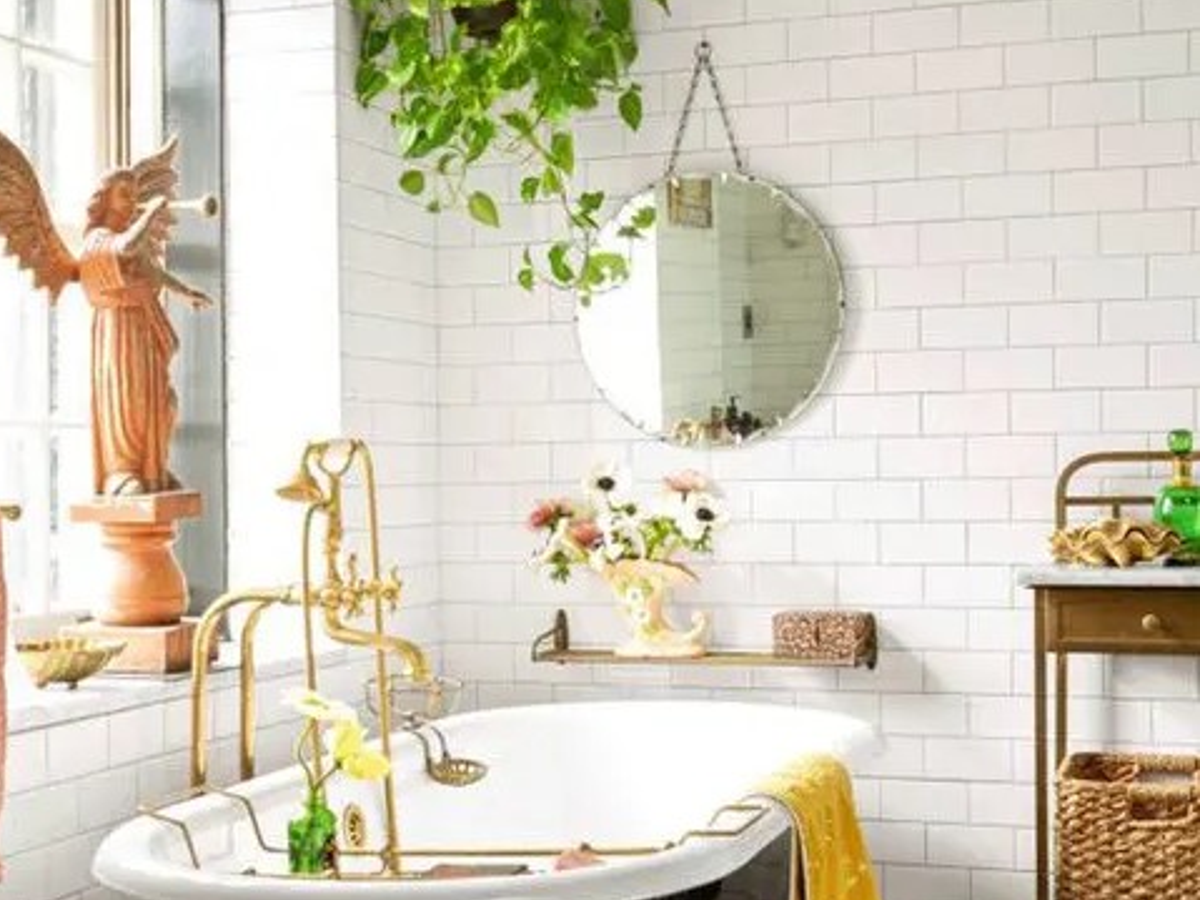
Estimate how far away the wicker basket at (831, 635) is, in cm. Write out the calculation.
Edge pixels: (771, 635), (878, 641)
Physical size ≈ 24.4 cm
Size in pixels = sqrt((878 - 771)^2 + (641 - 635)^2) = 107 px
Focal length ≈ 2080 px
Distance from the camera = focal length * physical size / size in pixels = 2080 * 24.4 / 107 = 474.3 cm
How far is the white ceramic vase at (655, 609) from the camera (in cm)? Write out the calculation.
Edge pixels: (605, 581), (697, 581)
Physical size ≈ 21.6 cm
Size in pixels = 697 - 605 = 92 px
Distance from the camera = focal length * physical size / size in pixels = 2080 * 21.6 / 92 = 488.3 cm
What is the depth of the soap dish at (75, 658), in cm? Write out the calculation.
Edge pixels: (15, 649), (123, 649)
Physical size ≈ 19.0 cm
Size in pixels = 123 - 15 = 108 px
Distance from the camera = focal length * physical size / size in pixels = 2080 * 19.0 / 108 = 365.9 cm
